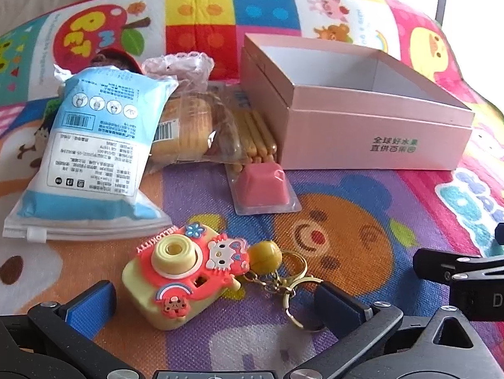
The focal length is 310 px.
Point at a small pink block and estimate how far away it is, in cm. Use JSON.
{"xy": [260, 185], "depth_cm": 19.8}
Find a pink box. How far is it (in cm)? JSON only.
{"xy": [336, 104], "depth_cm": 19.8}
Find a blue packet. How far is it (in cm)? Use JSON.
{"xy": [84, 193], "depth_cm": 15.9}
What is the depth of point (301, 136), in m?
0.211
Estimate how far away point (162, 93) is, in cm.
19.6
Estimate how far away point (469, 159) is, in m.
0.263
